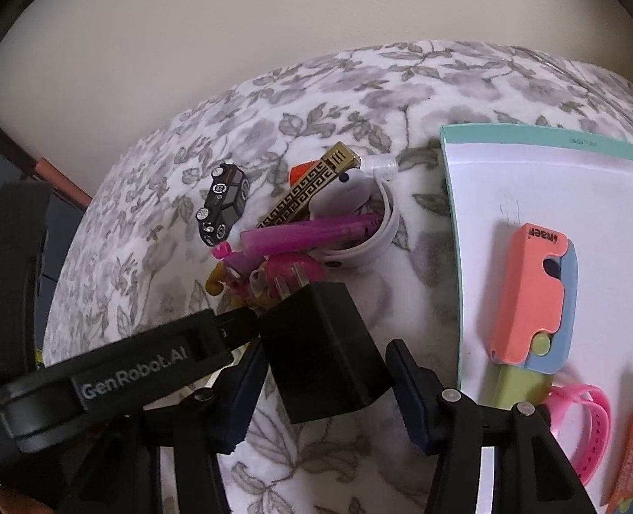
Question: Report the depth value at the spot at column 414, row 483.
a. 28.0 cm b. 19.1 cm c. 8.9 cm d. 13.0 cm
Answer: c

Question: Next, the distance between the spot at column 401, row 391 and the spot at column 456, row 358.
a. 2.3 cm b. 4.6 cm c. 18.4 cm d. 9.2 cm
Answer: b

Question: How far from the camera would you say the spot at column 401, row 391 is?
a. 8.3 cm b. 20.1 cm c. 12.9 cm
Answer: a

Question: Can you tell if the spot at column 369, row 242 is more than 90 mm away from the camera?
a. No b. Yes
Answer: b

